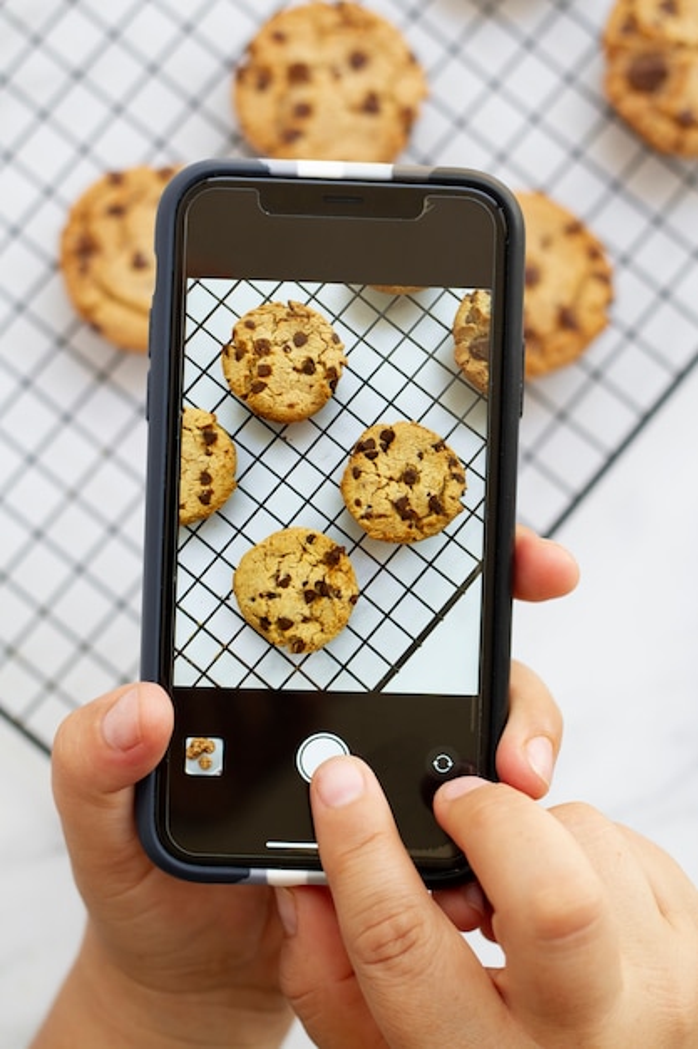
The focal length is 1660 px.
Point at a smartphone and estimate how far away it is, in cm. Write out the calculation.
Pixel: (303, 488)
Edge pixels: (298, 880), (354, 166)
Apparent span = sqrt((354 - 298)^2 + (880 - 166)^2) = 716 px
True span: about 16.1 cm
Distance = focal length * true span / apparent span = 1660 * 16.1 / 716 = 37.3 cm
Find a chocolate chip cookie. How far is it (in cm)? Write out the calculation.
Pixel: (114, 253)
Edge pixels: (109, 341), (121, 171)
Apparent span = sqrt((121 - 109)^2 + (341 - 171)^2) = 170 px
True span: about 5.0 cm
Distance = focal length * true span / apparent span = 1660 * 5.0 / 170 = 48.8 cm
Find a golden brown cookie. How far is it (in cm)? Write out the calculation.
Pixel: (561, 285)
Edge pixels: (554, 201), (563, 366)
Apparent span = sqrt((563 - 554)^2 + (366 - 201)^2) = 165 px
True span: about 4.9 cm
Distance = focal length * true span / apparent span = 1660 * 4.9 / 165 = 49.3 cm
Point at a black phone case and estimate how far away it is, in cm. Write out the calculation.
Pixel: (166, 446)
Edge pixels: (241, 878), (362, 165)
Apparent span = sqrt((362 - 241)^2 + (878 - 165)^2) = 723 px
True span: about 16.2 cm
Distance = focal length * true span / apparent span = 1660 * 16.2 / 723 = 37.2 cm
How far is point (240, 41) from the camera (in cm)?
50.7
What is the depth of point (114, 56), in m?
0.504
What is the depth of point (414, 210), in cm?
37.4
